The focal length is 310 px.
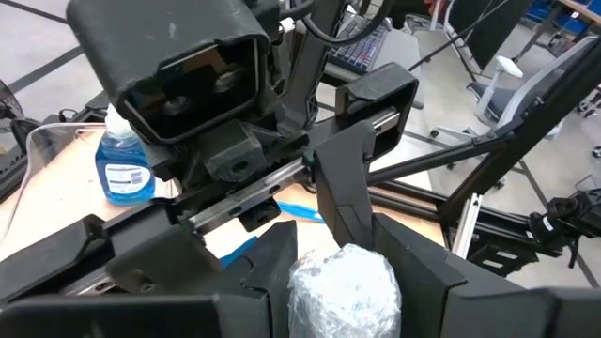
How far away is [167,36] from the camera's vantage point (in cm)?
8.6

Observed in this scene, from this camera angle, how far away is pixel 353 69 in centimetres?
87.1

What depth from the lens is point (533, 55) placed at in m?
4.215

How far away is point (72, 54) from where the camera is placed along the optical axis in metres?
2.057

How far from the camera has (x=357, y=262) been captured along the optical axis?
78mm

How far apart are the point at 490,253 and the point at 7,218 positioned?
86.7 cm

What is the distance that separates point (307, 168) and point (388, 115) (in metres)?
0.050

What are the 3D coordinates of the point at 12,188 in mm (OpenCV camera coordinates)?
(-426, 23, 442)

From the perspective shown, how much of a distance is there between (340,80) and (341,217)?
0.825m

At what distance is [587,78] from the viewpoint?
1.327 ft

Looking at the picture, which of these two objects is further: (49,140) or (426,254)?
(49,140)

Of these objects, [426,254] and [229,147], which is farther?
[229,147]

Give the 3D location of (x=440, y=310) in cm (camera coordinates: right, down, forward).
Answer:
(2.8, 2.8, 6.2)

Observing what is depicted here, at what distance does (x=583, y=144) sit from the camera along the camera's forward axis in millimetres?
3426

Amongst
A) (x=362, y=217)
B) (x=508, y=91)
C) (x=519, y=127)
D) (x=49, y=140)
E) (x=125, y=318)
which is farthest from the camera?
(x=508, y=91)

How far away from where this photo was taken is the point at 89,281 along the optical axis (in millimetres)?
117

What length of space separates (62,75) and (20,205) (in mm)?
1946
